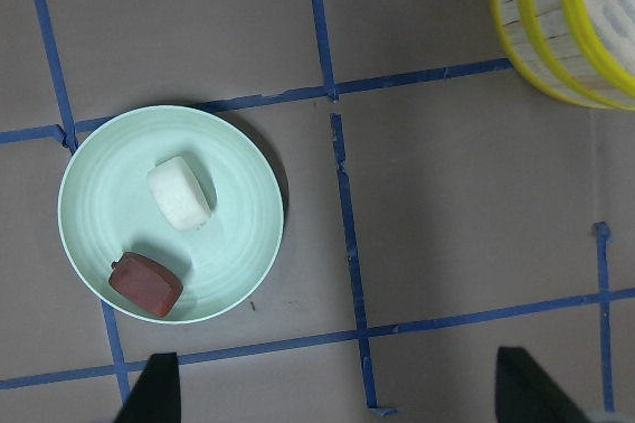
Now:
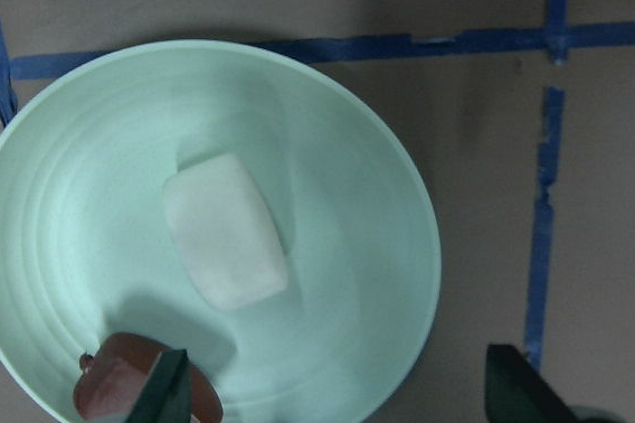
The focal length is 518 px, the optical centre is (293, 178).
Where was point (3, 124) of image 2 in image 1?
[72, 154]
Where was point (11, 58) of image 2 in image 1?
[75, 122]
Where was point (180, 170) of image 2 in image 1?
[155, 167]
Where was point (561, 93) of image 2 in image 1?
[339, 115]
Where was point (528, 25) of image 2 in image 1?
[315, 85]
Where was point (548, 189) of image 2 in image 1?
[342, 164]
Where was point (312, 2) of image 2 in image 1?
[212, 84]
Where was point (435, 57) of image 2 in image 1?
[274, 104]
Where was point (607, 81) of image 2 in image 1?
[360, 108]
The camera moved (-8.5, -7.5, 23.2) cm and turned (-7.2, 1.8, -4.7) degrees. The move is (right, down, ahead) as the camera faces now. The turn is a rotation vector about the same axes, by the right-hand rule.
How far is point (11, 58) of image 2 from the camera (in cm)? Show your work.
Match in image 1: (75, 122)
Lens distortion: small
Without the rotation = (75, 122) rotated by (7.2, -1.8, 4.7) degrees = (58, 34)
Shift in x = 58 - 11 = 47 px
Pixels from centre = 58 - 293 = -235 px
Depth = (focal length * move right - pixels from centre * move ahead) / shift = (518 * (-8.5) - (-235) * 23.2) / 47 = (-4403 - (-5452)) / 47 = 1049 / 47 = 22.3 cm
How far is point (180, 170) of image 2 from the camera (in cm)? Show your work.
Match in image 1: (155, 167)
Lens distortion: small
Without the rotation = (155, 167) rotated by (7.2, -1.8, 4.7) degrees = (140, 89)
Shift in y = 89 - 170 = -81 px
Pixels from centre = 89 - 178 = -89 px
Depth = (focal length * move down - pixels from centre * move ahead) / shift = (518 * (-7.5) - (-89) * 23.2) / (-81) = (-3885 - (-2064.8)) / (-81) = -1820.2 / (-81) = 22.5 cm
